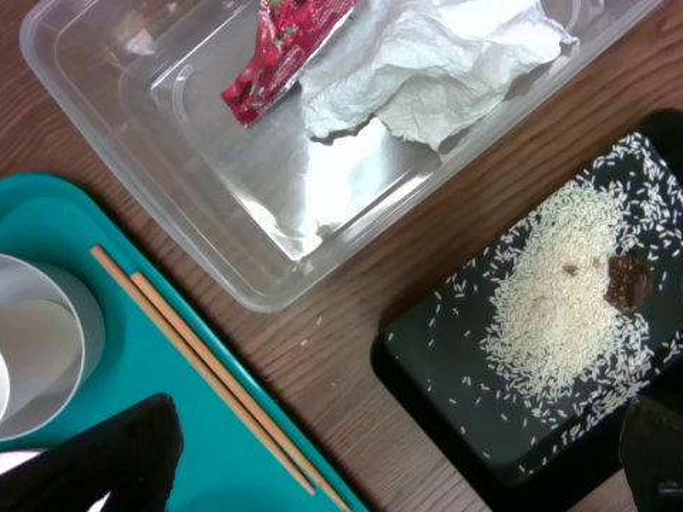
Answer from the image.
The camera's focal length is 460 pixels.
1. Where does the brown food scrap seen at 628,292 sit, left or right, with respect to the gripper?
right
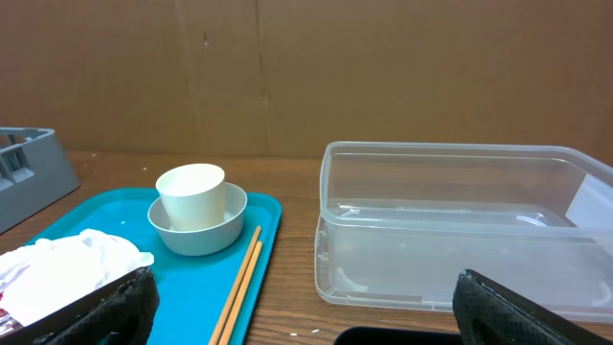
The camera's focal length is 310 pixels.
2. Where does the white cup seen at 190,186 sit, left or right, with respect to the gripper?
left
